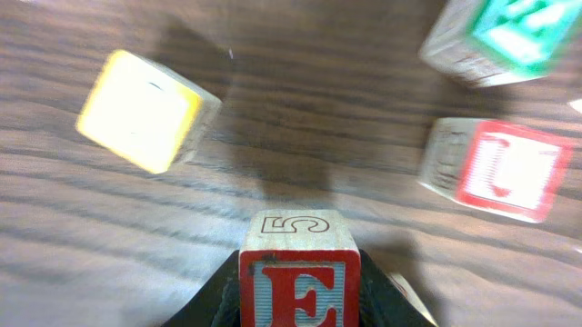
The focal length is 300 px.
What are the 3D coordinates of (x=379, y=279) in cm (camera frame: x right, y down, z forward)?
(2.2, 2.9, 7.5)

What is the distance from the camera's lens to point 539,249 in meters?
0.136

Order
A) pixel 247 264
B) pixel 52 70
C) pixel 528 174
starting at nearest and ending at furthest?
pixel 247 264
pixel 528 174
pixel 52 70

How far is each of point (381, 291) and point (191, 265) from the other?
95 mm

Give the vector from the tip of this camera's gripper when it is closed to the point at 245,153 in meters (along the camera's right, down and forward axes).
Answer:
(-0.020, -0.038, 0.031)

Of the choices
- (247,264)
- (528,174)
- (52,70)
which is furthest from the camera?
(52,70)

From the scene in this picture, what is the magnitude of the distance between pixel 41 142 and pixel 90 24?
53 millimetres

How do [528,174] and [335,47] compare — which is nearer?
[528,174]

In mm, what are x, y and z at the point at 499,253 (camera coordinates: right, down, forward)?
(96, 42, 136)

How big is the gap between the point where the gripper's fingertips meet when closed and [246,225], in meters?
0.042

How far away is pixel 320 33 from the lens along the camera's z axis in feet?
0.390

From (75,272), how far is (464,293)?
0.181 m

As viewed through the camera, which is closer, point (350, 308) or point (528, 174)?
point (350, 308)

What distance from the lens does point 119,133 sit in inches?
3.66

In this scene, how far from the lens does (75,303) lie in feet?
0.446

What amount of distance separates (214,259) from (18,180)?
0.296 feet

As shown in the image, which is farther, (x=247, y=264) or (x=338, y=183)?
(x=338, y=183)

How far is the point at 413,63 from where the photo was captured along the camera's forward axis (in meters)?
0.121

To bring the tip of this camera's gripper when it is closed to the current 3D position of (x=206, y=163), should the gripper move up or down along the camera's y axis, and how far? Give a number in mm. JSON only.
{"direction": "up", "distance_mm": 34}

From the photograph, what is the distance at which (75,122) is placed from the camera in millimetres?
122

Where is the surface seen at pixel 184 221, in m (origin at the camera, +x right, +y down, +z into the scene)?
(-0.048, 0.025, 0.130)

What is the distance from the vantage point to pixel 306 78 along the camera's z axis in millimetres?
122

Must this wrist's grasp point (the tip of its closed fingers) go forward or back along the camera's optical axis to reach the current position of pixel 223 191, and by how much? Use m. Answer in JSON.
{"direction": "forward", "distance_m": 0.033}

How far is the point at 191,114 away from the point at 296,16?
6.0cm

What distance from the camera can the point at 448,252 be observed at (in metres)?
0.135

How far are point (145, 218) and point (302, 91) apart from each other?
8.8 centimetres

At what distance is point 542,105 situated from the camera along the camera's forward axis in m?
0.126
